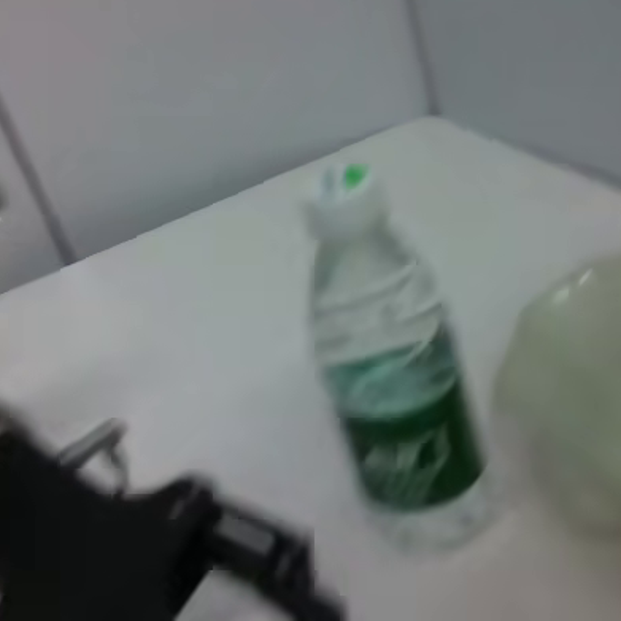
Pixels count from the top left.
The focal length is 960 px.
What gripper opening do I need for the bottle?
approximately 5.7 cm
